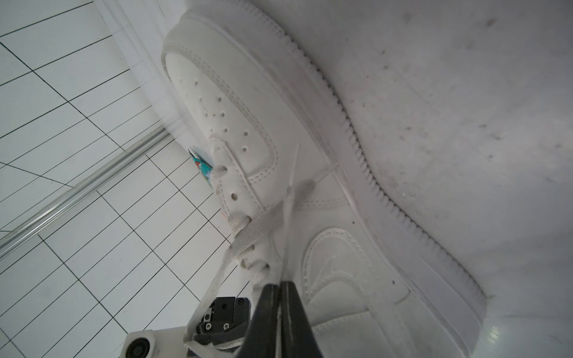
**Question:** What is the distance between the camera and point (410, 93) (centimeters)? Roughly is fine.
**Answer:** 8 cm

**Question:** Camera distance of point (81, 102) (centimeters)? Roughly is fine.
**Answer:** 42 cm

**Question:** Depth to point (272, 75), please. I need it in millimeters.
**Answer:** 90 mm

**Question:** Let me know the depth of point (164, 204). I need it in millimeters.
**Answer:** 651 mm

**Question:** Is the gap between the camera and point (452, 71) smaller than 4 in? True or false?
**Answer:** true

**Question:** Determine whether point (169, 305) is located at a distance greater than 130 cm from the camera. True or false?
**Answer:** false

